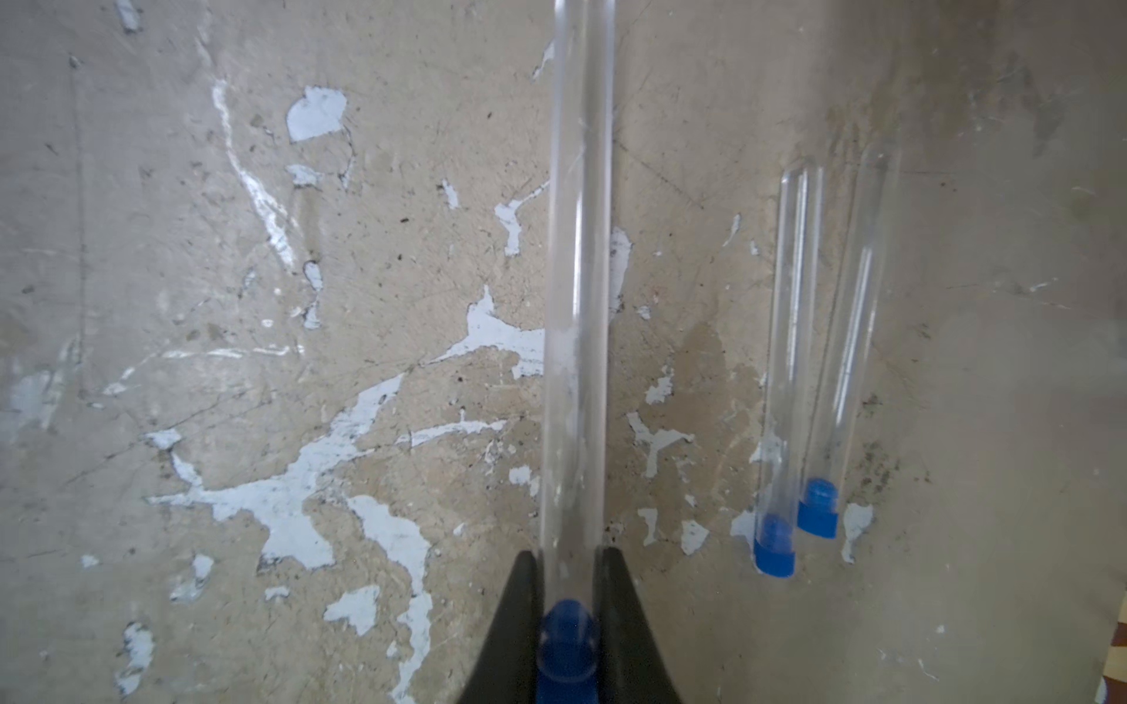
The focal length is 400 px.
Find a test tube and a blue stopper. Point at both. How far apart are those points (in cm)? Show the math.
Test tube: pixel (863, 262), depth ≈ 17.9 cm
Blue stopper: pixel (819, 504), depth ≈ 17.3 cm
Difference in the image plane ≈ 10.3 cm
Depth difference = 17.9 - 17.3 = 0.6 cm
Total distance = √(difference in the image plane² + depth difference²) = √(10.3² + 0.6²) = 10.3 cm
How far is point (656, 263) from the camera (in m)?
0.147
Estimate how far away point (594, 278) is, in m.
0.140
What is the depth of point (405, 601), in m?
0.134
